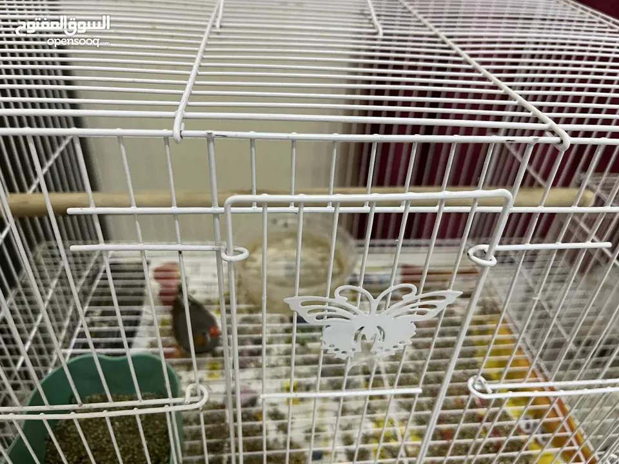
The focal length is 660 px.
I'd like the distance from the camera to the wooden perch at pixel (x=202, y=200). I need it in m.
about 0.446 meters
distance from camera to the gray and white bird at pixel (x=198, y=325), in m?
about 0.577 meters
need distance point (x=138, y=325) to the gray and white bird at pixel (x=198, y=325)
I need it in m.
about 0.069 meters
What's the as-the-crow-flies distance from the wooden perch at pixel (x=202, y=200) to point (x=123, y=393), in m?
about 0.187 meters
